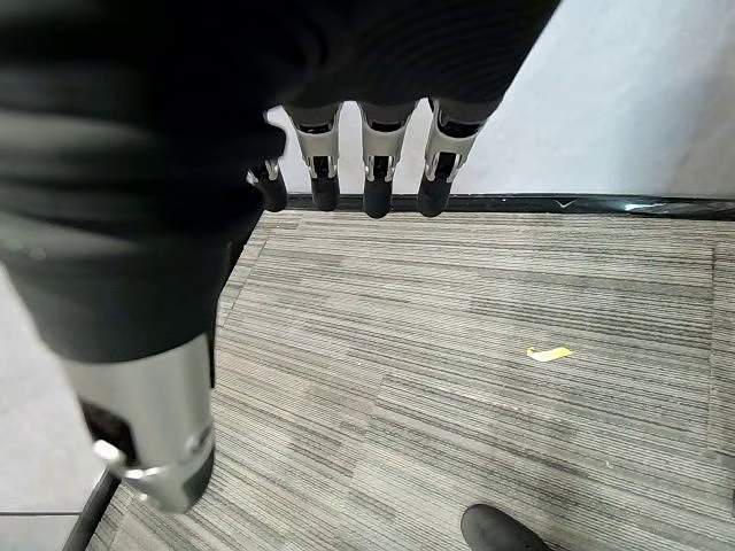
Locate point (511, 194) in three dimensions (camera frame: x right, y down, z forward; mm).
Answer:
(324, -197, 716)

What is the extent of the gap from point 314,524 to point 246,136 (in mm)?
729

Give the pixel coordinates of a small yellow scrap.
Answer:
[550, 355]

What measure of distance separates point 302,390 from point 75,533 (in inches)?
21.52

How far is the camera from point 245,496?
72.9cm

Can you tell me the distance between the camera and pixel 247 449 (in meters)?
0.78

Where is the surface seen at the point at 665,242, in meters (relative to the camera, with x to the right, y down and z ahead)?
(0.527, -0.085, 0.595)

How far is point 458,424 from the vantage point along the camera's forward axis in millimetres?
609

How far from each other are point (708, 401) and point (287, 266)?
84.9 centimetres

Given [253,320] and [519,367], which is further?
[253,320]

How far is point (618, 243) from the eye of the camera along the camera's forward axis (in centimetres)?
62.9

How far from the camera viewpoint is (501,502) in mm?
525

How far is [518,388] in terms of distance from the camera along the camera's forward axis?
1.940 feet

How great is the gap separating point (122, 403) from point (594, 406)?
63.3 centimetres

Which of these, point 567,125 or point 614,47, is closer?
point 614,47

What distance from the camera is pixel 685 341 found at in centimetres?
52.0

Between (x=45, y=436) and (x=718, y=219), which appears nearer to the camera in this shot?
(x=718, y=219)

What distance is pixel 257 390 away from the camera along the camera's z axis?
833 millimetres
